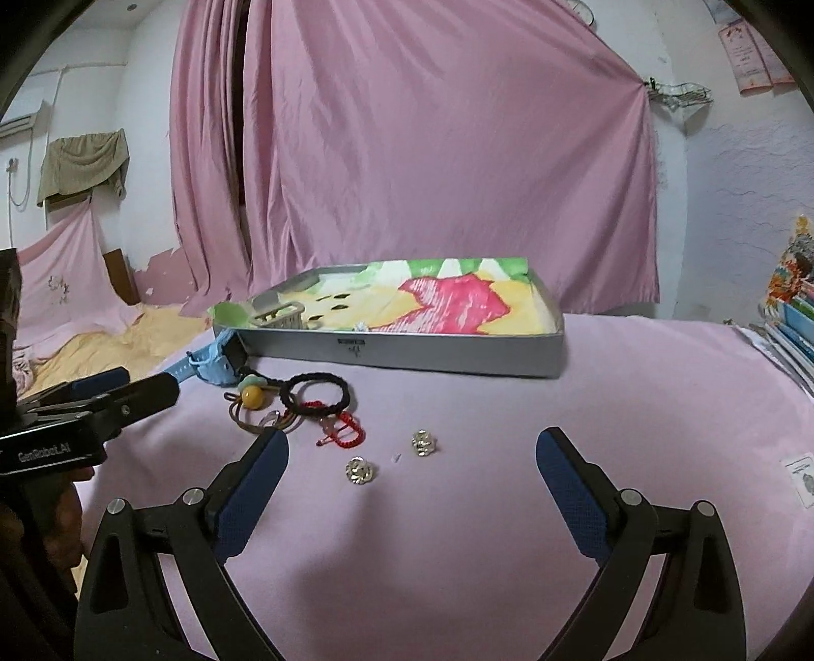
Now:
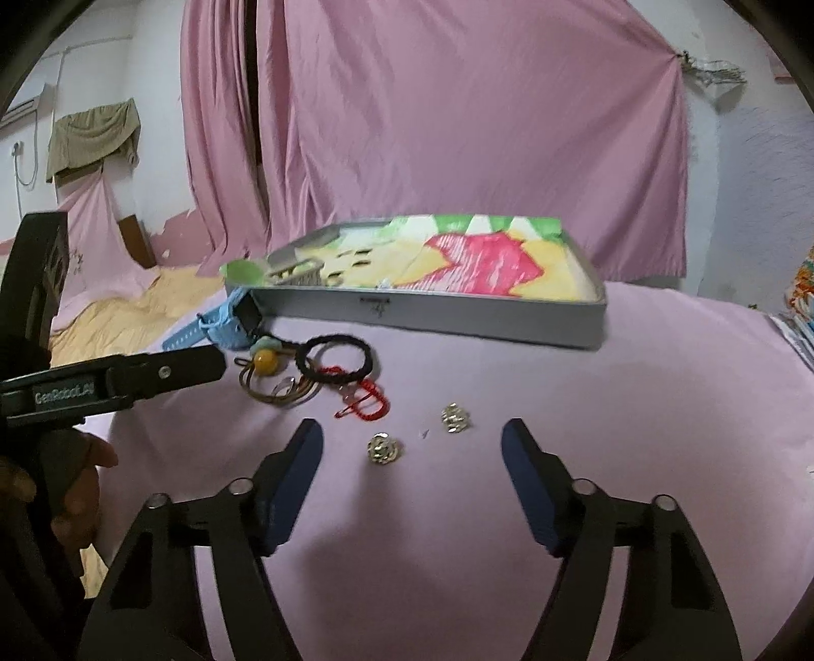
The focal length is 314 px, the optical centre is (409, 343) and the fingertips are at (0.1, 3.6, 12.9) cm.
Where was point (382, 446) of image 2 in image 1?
[358, 468]
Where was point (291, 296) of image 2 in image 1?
[275, 337]
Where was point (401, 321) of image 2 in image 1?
[376, 360]
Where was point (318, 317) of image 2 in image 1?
[300, 357]
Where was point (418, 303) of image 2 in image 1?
[391, 343]
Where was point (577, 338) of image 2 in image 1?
[538, 369]
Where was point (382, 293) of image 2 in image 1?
[358, 334]
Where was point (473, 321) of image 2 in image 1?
[442, 358]
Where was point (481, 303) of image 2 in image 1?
[448, 342]
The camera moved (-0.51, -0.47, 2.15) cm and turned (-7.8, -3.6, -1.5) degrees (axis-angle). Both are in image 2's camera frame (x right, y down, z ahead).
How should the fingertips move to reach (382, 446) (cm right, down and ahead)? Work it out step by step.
Match in image 1: (358, 468)
Lens distortion: too large to triangulate
Depth ≈ 14.2 cm
Right of the camera ≈ -1.3 cm
Down from the camera ≈ 4.9 cm
From the fingertips = (right, down, depth) − fingertips = (-1.3, 4.9, 14.2) − (0.1, 3.6, 12.9) = (-1.4, 1.3, 1.3) cm
Is that point where the fingertips would close? maybe
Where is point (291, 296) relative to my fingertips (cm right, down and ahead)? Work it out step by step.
Match in image 1: (275, 337)
Lens distortion: small
Without the rotation = (275, 337) rotated by (7.8, 3.6, 1.5) degrees = (297, 291)
Parallax in x = 297 − 291 = 6 px, too small to triangulate
Depth ≈ 24.4 cm
Right of the camera ≈ -9.7 cm
Down from the camera ≈ -3.9 cm
From the fingertips = (right, down, depth) − fingertips = (-9.7, -3.9, 24.4) − (0.1, 3.6, 12.9) = (-9.8, -7.5, 11.5) cm
Is that point where the fingertips would close? no
